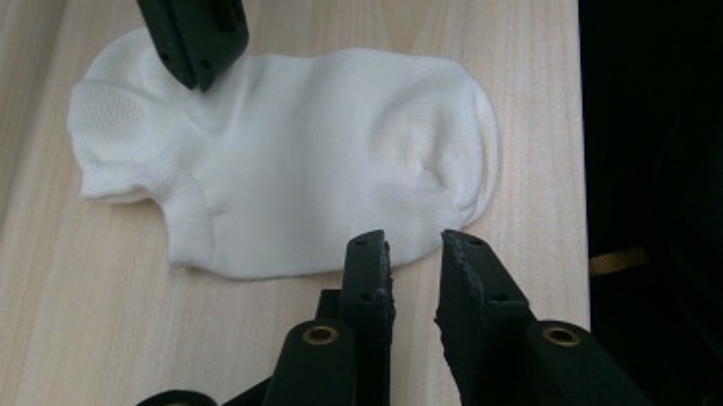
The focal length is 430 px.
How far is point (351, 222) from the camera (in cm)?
15.1
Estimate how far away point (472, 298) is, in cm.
7.9
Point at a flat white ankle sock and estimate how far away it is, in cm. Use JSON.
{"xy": [294, 157], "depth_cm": 15.7}
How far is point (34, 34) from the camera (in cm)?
16.9
